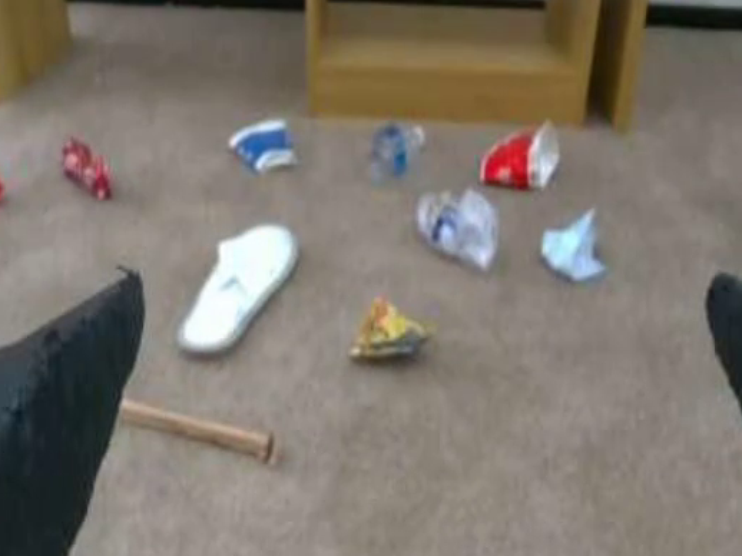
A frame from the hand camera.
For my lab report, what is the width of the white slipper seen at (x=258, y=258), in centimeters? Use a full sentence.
Width-wise, the white slipper seen at (x=258, y=258) comes in at 8.8 cm.
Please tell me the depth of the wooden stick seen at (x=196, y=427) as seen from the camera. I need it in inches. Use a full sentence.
Looking through the camera, the wooden stick seen at (x=196, y=427) is about 31.0 in away.
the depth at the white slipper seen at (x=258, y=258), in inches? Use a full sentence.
Along the camera's viewing axis, the white slipper seen at (x=258, y=258) is 39.6 in out.
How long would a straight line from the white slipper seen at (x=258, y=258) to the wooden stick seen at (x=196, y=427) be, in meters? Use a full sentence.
The distance of the white slipper seen at (x=258, y=258) from the wooden stick seen at (x=196, y=427) is about 0.272 m.
